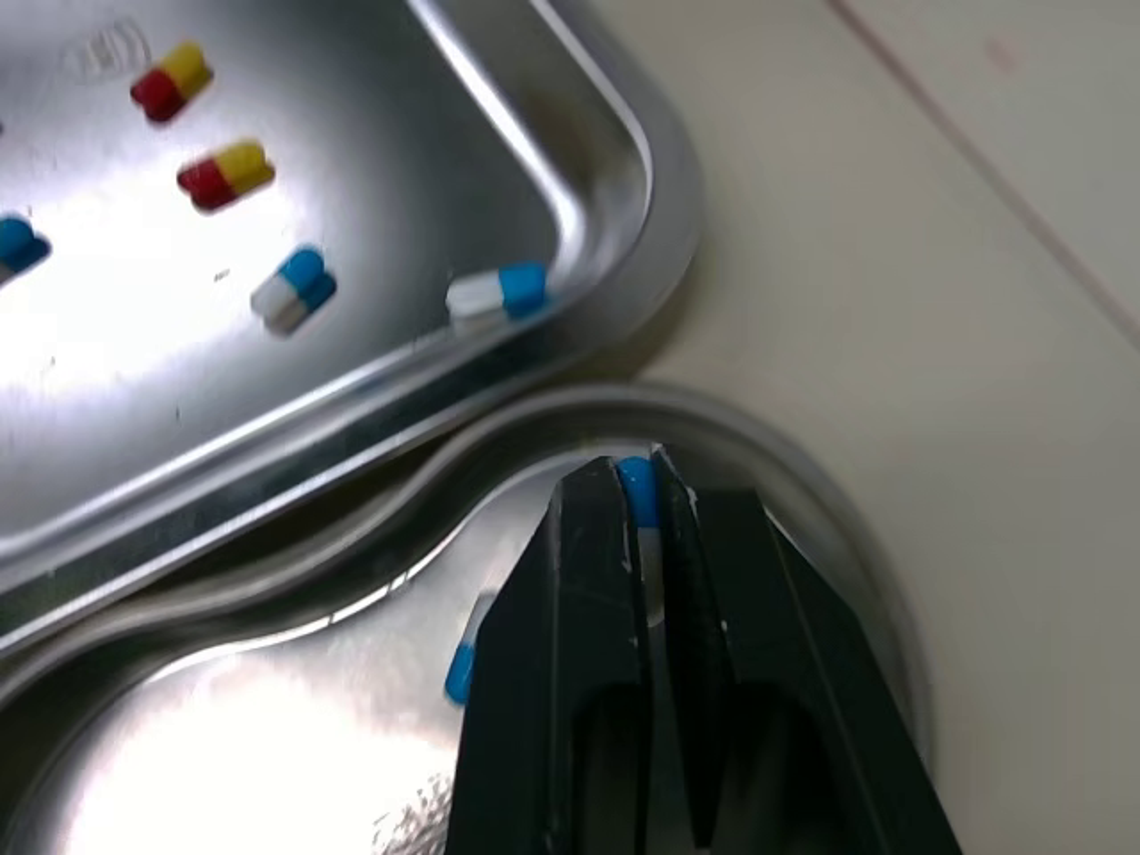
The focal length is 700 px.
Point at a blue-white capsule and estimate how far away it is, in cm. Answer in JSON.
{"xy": [303, 285], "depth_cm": 16.0}
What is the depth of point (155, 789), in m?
0.118
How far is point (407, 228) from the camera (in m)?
0.166
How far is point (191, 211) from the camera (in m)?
0.167
